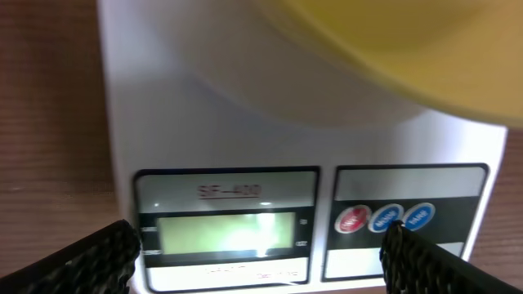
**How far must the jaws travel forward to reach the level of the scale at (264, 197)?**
11 millimetres

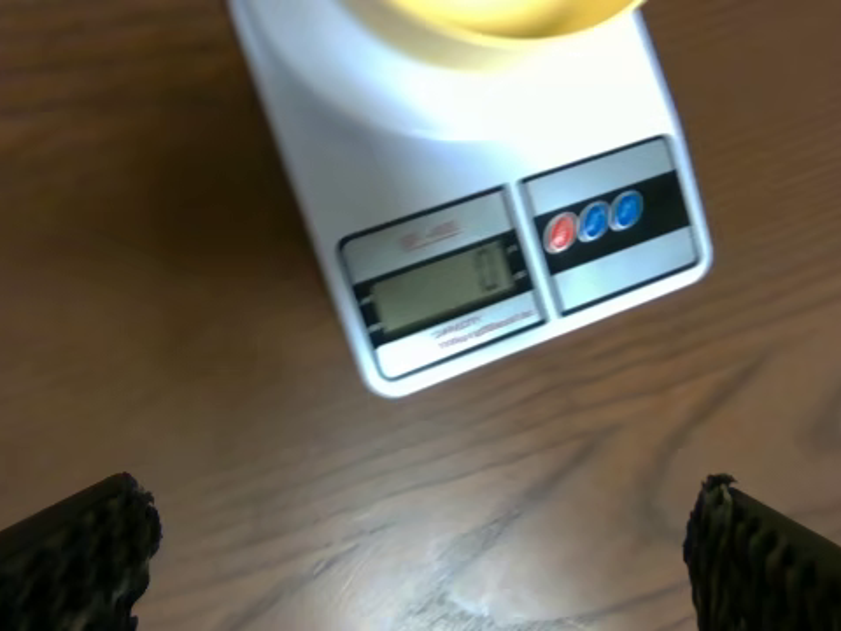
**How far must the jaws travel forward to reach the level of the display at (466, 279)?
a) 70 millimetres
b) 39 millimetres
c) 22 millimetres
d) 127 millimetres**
d)

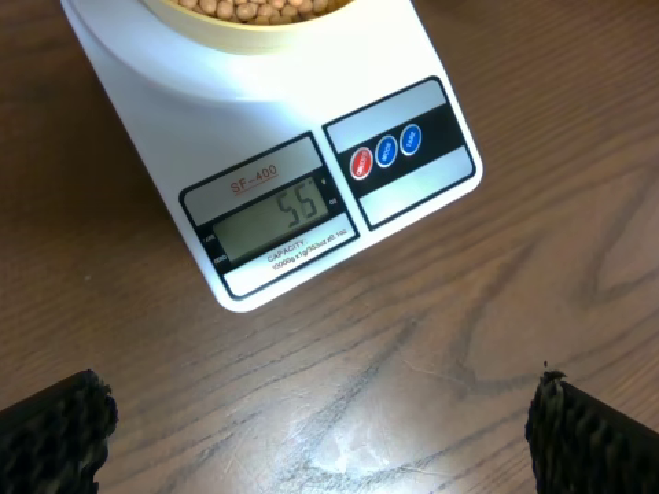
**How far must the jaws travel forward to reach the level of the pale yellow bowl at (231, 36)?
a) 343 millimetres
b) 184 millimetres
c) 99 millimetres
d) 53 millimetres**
c)

